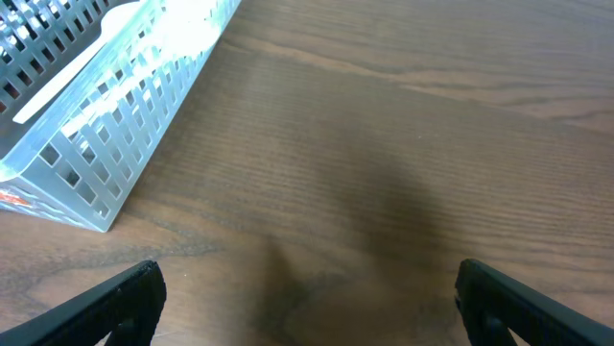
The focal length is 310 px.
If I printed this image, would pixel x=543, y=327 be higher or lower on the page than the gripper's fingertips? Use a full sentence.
Pixel x=543, y=327 is lower in the image.
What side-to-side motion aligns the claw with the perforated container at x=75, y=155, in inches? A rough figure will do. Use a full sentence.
The left-right offset of the perforated container at x=75, y=155 with respect to the end effector is 4 in left.
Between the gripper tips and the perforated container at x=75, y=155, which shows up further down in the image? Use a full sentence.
The gripper tips are further down in the image.
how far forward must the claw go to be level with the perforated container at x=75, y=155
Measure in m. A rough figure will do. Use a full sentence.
To be level with the perforated container at x=75, y=155, the gripper must still advance 0.06 m.
